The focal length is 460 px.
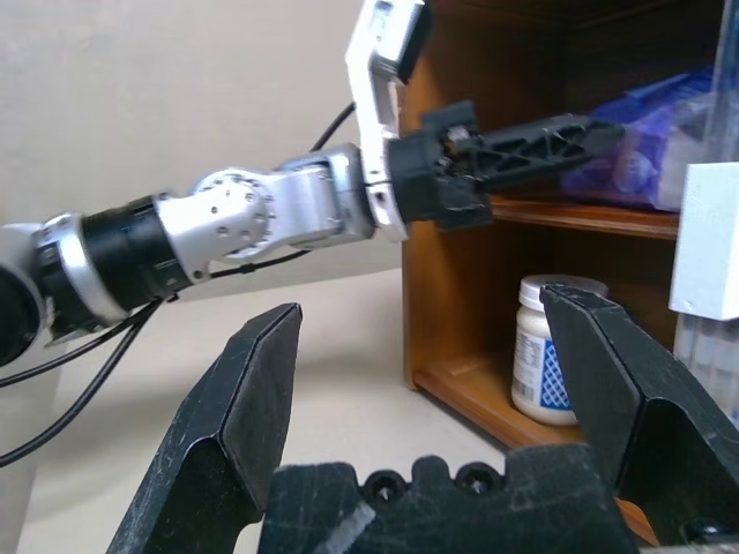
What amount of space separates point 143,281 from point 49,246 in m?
0.047

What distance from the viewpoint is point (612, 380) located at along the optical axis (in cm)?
7.4

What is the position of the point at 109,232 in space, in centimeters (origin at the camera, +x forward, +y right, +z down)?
(22.9, -13.2, -2.3)

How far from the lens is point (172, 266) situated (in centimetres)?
23.9

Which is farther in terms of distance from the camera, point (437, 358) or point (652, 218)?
point (437, 358)

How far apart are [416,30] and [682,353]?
200 mm

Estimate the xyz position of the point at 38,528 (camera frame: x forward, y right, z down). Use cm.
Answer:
(21.8, -16.2, 12.4)

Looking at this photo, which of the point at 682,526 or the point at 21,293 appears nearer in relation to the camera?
the point at 682,526

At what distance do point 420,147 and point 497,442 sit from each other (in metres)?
0.206

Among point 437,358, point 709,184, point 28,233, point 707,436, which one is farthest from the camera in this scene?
point 437,358

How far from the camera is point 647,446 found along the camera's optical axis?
6.8cm

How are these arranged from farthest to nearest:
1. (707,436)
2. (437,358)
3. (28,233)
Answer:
(437,358), (28,233), (707,436)

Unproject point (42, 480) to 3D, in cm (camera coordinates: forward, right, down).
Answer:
(24.9, -18.3, 11.5)

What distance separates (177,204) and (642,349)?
0.223m

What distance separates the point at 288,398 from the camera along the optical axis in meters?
0.097

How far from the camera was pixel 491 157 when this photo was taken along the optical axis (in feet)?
0.751

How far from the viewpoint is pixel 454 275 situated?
1.179ft

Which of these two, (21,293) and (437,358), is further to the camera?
(437,358)

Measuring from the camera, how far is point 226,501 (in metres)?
0.071

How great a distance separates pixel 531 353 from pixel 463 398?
6.0 cm

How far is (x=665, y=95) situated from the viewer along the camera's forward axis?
0.210 metres

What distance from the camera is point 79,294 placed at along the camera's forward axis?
8.91 inches

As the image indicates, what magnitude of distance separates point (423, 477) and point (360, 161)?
0.208m
